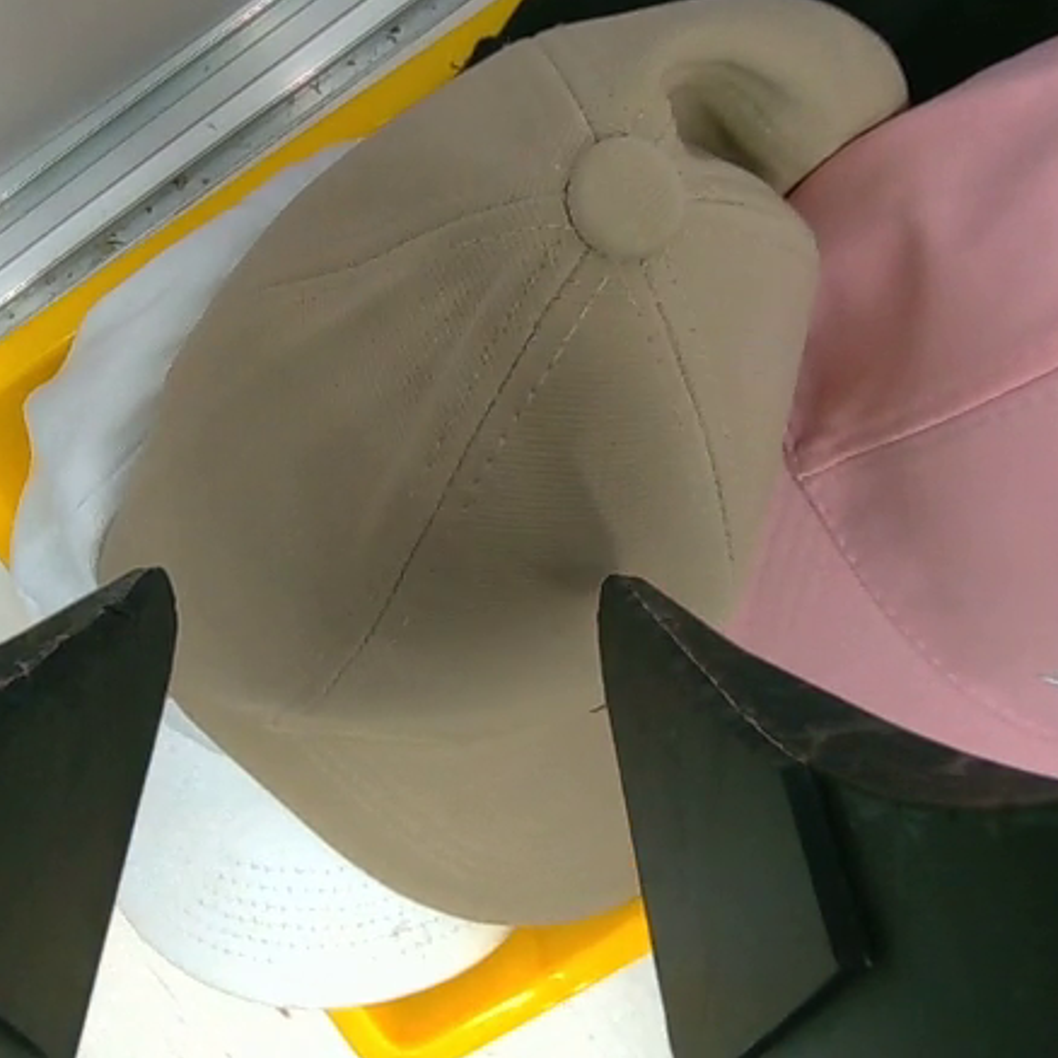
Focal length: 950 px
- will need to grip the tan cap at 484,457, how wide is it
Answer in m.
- Roughly 0.110 meters.
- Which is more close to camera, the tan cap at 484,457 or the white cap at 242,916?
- The tan cap.
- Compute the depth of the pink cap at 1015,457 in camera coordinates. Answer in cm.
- Roughly 18.0 centimeters.
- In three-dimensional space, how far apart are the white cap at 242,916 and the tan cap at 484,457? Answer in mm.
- Roughly 176 millimeters.
